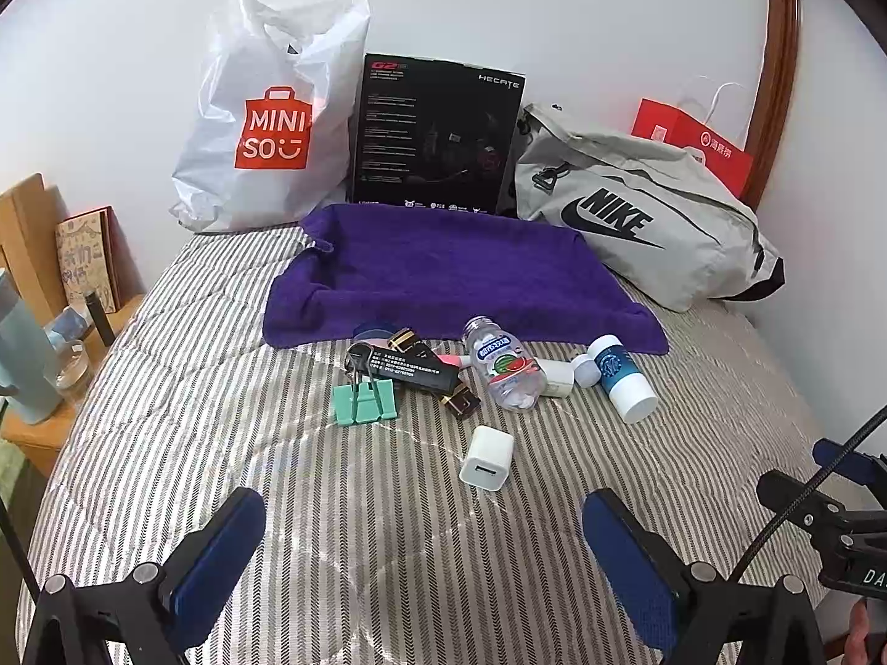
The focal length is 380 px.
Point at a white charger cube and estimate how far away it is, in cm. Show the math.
Location: (487, 461)
Opposite edges: (479, 487), (498, 429)
Apparent size = √((498 - 479)² + (487 - 429)²) = 61 px
True size ≈ 3.8 cm
Distance from the camera = focal length · true size / apparent size = 380 · 3.8 / 61 = 23.7 cm
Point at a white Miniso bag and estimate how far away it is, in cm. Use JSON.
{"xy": [264, 153], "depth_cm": 34.9}
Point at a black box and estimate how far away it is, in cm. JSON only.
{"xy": [436, 122], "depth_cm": 40.9}
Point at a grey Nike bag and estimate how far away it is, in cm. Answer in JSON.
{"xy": [651, 211], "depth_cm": 38.7}
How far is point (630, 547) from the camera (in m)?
0.078
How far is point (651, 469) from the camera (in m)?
0.250
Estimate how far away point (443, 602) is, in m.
0.178
